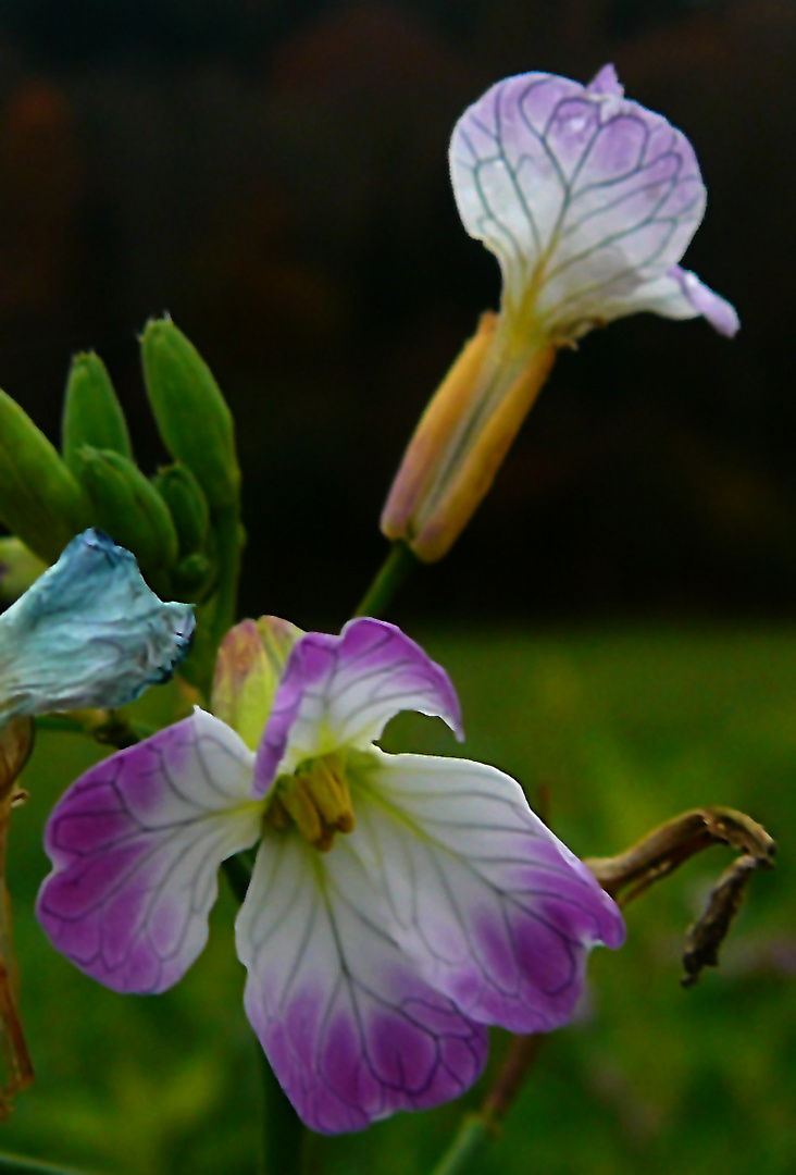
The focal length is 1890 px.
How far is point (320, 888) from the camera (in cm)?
7.6
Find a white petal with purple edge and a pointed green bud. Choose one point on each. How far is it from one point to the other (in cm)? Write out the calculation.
White petal with purple edge: at (344, 992), depth ≈ 7.4 cm
Pointed green bud: at (190, 411), depth ≈ 9.1 cm
Difference in the image plane ≈ 2.6 cm
Depth difference = 9.1 − 7.4 = 1.7 cm
Straight-line distance = √(difference in the image plane² + depth difference²) = √(2.6² + 1.7²) = 3.1 cm
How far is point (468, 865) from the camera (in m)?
0.075
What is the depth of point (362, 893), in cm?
7.6
